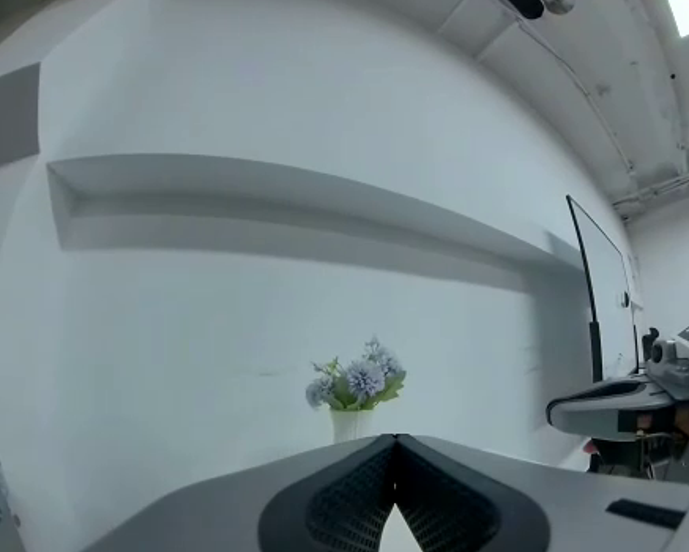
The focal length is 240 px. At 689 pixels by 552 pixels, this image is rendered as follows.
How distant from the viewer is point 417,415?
0.57m

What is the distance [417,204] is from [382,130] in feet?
0.77

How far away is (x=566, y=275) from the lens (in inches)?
41.32

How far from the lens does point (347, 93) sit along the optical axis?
620mm

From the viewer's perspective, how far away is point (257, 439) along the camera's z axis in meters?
0.45

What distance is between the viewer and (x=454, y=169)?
68.0 cm

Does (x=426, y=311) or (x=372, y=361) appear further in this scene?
(x=426, y=311)

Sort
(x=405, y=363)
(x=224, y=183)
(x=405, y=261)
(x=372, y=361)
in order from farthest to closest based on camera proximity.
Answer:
(x=405, y=261) → (x=405, y=363) → (x=224, y=183) → (x=372, y=361)

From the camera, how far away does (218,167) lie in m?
0.48

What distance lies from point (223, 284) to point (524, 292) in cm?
114.5

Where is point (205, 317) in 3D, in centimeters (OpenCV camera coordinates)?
(-30.9, 8.4, 50.1)

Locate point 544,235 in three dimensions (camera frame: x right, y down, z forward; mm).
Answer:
(847, -207, 809)

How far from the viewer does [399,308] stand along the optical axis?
0.66m

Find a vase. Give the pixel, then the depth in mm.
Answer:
[344, 418], 329 mm

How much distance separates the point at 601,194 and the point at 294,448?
12.178 feet

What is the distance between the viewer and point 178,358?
0.46 metres

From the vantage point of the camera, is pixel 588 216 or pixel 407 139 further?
pixel 588 216

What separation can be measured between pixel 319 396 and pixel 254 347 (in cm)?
22.7
